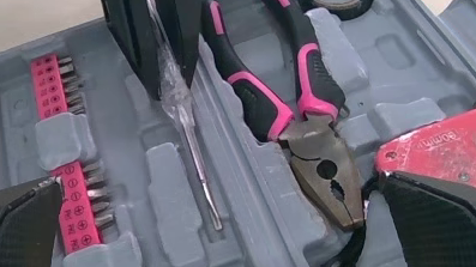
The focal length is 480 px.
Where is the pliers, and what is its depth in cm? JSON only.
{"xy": [325, 171], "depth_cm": 21.5}
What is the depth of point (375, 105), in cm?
23.5
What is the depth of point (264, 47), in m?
0.265
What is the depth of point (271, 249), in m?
0.199
